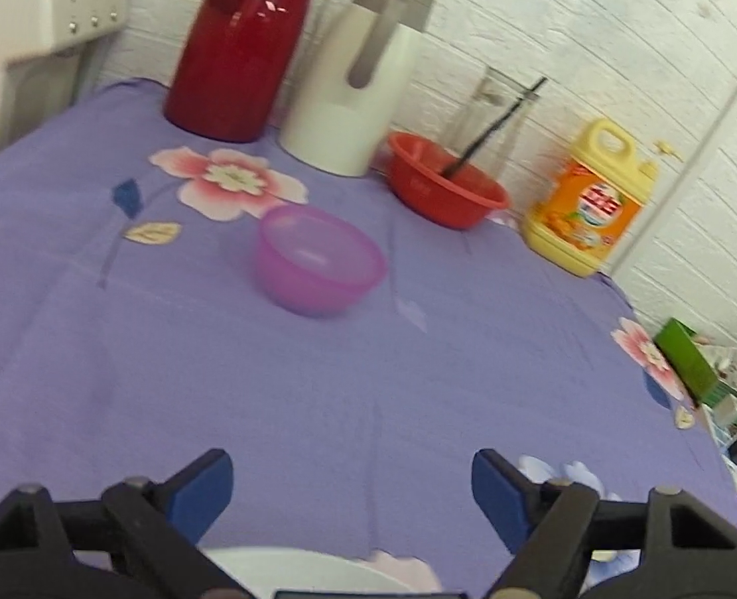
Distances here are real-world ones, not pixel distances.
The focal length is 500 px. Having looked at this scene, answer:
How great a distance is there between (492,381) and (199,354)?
0.236 m

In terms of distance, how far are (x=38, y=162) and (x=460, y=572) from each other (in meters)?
0.444

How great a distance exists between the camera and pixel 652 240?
2.712 ft

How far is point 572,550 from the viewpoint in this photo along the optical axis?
6.9cm

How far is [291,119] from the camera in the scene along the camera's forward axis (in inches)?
22.82

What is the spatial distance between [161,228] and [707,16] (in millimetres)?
859

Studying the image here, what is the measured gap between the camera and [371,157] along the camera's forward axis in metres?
0.615

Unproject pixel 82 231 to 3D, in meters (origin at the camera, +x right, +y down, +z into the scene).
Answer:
(-0.205, -0.052, 0.311)

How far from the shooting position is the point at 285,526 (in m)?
0.219

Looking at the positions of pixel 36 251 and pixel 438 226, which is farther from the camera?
pixel 438 226

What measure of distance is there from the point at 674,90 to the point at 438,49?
16.09 inches

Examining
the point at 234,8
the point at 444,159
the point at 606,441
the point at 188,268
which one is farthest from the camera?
the point at 444,159

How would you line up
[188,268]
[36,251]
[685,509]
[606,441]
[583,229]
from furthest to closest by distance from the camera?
1. [583,229]
2. [606,441]
3. [188,268]
4. [36,251]
5. [685,509]

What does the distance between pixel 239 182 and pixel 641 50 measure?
64.5cm

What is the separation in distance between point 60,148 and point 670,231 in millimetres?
962

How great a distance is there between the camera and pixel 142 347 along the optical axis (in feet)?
0.861

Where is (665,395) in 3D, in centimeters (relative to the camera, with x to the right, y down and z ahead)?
(37.2, 11.4, 53.2)

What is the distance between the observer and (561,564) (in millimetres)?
65

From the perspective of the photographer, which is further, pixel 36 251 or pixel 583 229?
pixel 583 229

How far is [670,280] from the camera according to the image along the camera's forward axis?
0.879 meters

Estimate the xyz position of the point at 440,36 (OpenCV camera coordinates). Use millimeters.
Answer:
(101, -378, 634)

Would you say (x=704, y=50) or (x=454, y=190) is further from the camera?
(x=704, y=50)

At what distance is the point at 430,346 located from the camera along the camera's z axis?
396mm
